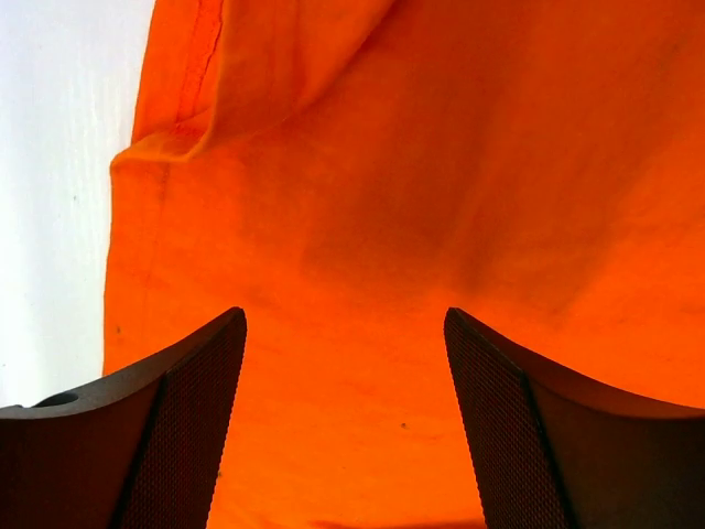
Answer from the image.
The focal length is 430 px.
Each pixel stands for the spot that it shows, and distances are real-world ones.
[INFO] point <561, 433> ↔ point <659, 282> distance: 10 cm
[INFO] camera-to-point <338, 43> distance: 13 cm
[INFO] depth reading for point <73, 229>: 19 cm
[INFO] point <212, 43> to point <416, 356> dist: 14 cm
[INFO] depth reading for point <659, 282>: 14 cm
